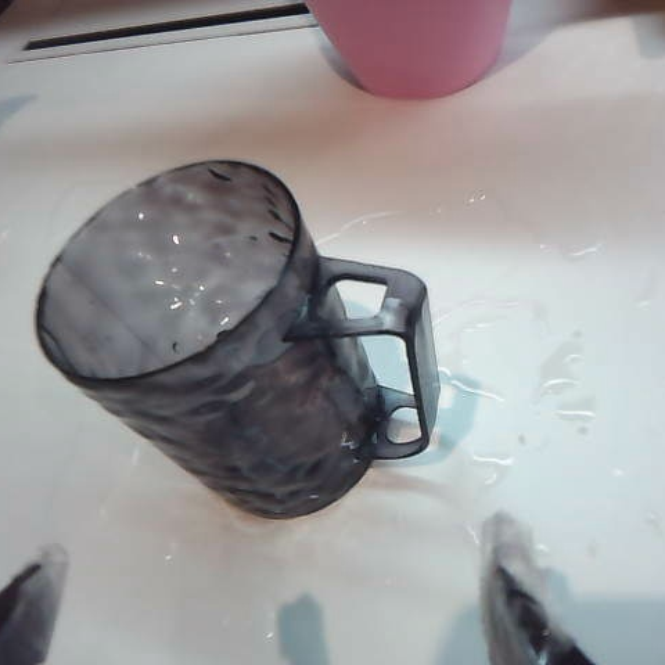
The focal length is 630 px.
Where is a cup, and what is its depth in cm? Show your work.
Location: (190, 311)
Edges: (88, 222), (413, 453)
Span in pixels = sqrt((413 - 88)^2 + (453 - 222)^2) = 399 px
Actual span ≈ 12.5 cm
Depth = focal length * actual span / span in pixels = 630 * 12.5 / 399 = 19.7 cm
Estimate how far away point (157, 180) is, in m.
0.19
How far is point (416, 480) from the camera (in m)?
0.21
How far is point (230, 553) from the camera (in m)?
0.22
